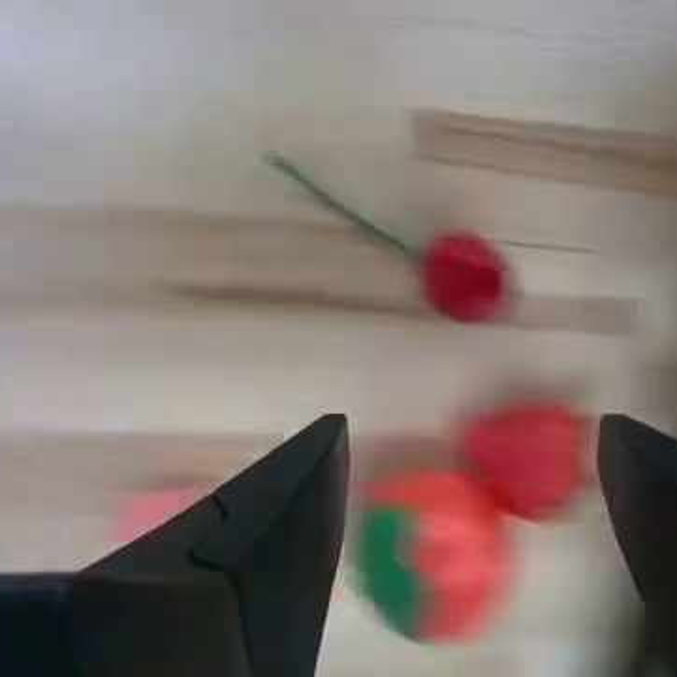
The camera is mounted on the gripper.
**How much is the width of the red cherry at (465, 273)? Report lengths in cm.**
Roughly 2.2 cm.

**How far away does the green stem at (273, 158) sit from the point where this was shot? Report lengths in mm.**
Maybe 141 mm.

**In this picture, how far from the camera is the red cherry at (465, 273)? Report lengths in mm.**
154 mm.

